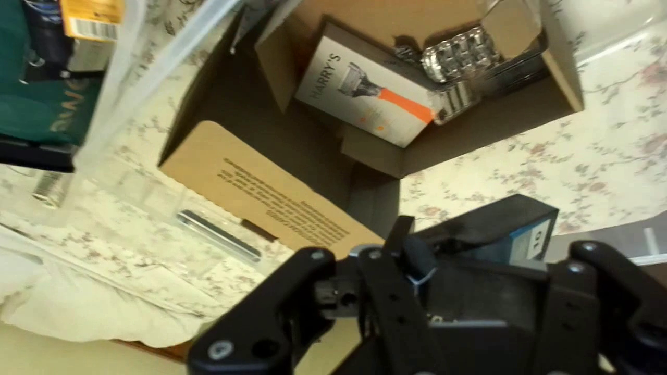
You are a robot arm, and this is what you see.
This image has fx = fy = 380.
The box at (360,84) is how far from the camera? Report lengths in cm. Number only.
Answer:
52.1
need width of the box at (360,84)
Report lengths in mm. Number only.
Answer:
117
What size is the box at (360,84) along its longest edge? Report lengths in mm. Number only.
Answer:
187
